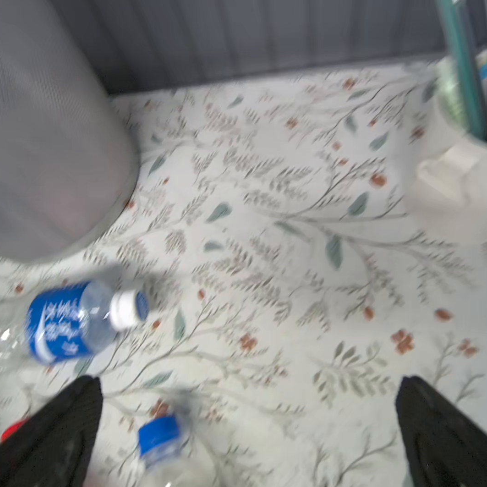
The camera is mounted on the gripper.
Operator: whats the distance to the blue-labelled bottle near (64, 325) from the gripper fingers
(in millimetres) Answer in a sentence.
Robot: Right now, the blue-labelled bottle near (64, 325) is 217 mm from the gripper tips.
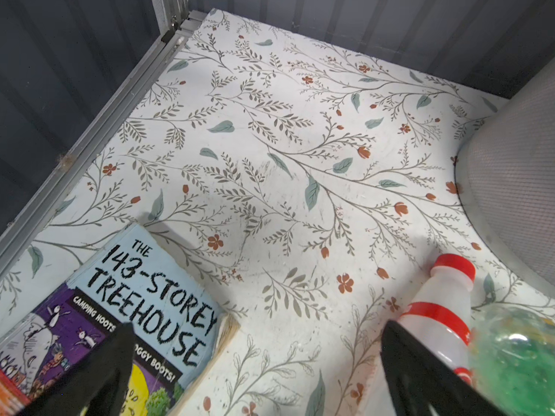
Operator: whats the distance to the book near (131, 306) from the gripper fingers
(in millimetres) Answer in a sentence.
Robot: Right now, the book near (131, 306) is 139 mm from the gripper tips.
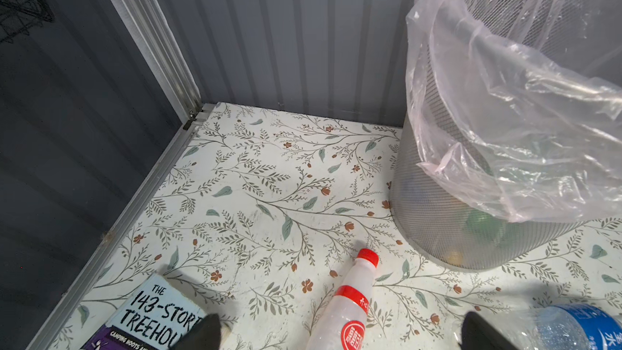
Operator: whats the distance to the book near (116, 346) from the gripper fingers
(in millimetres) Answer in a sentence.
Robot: Right now, the book near (116, 346) is 327 mm from the gripper tips.
